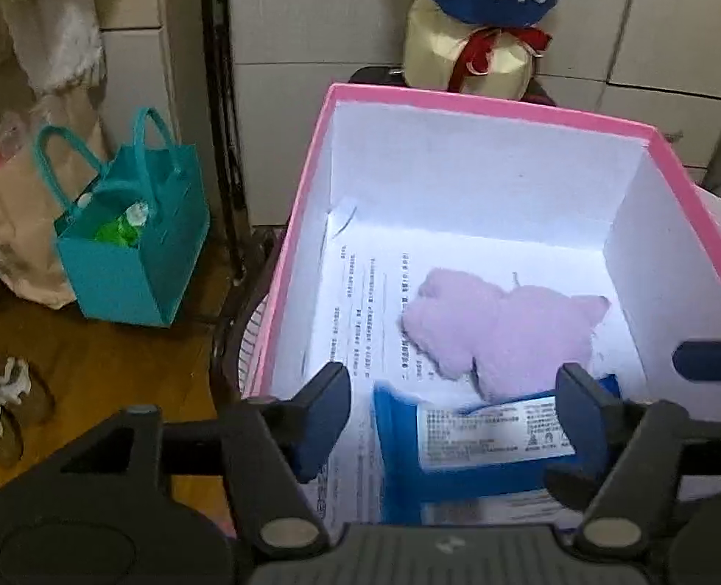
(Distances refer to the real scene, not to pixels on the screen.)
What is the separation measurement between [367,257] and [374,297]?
33 millimetres

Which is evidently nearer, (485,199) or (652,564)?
(652,564)

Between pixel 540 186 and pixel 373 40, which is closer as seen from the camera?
pixel 540 186

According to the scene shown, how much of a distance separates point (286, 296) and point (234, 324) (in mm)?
752

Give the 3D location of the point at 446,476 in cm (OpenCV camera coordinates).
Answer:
(3.5, 8.1, 22.8)

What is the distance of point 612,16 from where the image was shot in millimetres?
809

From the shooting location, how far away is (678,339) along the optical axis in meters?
0.26

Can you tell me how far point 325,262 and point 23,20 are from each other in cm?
85.1

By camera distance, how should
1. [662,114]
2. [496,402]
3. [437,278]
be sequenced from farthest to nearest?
1. [662,114]
2. [437,278]
3. [496,402]

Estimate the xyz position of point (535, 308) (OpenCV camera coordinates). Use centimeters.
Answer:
(9.1, 0.9, 28.0)

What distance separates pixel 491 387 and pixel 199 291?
0.97m

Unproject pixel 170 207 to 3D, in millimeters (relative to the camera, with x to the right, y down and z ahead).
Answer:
(-317, -133, 866)

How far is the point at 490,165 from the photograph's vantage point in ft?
1.06

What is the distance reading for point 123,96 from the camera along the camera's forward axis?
1.03m

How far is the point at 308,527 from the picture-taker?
68 millimetres

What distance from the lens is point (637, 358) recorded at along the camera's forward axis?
0.30m

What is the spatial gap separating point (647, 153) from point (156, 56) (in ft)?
3.18

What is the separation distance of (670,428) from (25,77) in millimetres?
1231

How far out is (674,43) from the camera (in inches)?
32.95

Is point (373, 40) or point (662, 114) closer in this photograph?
point (373, 40)

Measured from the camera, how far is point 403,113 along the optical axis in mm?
302

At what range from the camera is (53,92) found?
87.6cm

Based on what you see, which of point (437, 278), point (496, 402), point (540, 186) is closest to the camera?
point (496, 402)
